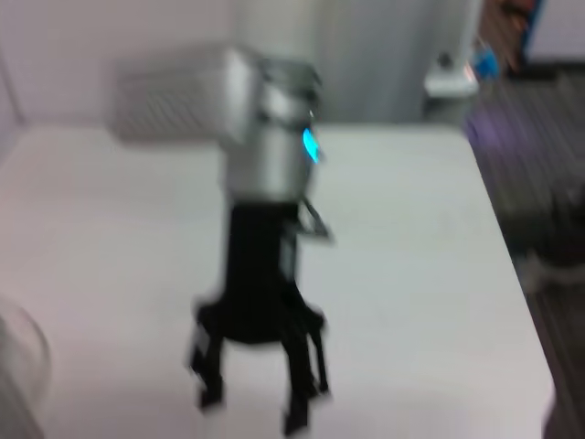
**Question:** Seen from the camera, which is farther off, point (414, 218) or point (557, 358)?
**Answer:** point (557, 358)

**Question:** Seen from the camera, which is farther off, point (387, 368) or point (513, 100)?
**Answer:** point (513, 100)

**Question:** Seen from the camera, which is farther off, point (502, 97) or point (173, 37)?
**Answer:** point (502, 97)

